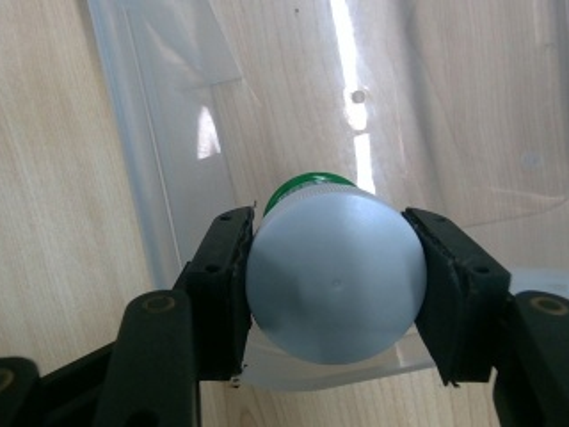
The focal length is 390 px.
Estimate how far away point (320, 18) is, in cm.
17.6
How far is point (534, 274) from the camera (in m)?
0.194
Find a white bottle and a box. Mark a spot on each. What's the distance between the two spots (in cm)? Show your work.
White bottle: pixel (333, 271), depth ≈ 8.4 cm
Box: pixel (468, 134), depth ≈ 18.4 cm
Gap across the image ≈ 9.1 cm
Depth gap = 18.4 - 8.4 = 10.0 cm
Total distance = √(gap across the image² + depth gap²) = √(9.1² + 10.0²) = 13.5 cm
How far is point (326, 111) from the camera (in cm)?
18.2
